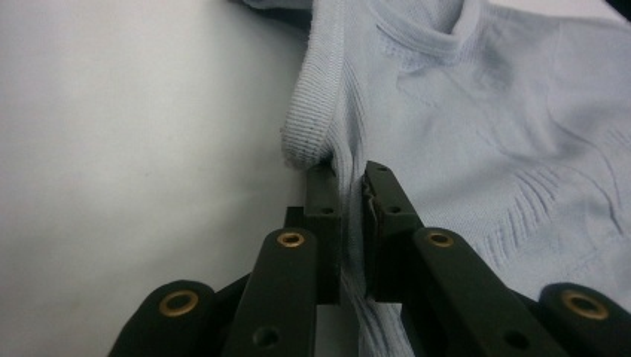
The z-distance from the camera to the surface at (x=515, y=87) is 243 mm.
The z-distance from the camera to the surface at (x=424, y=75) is 223 mm.
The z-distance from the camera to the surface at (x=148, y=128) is 149 mm.
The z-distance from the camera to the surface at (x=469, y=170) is 194 mm.
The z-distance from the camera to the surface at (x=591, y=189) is 216 mm.
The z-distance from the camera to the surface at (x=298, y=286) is 60 mm.
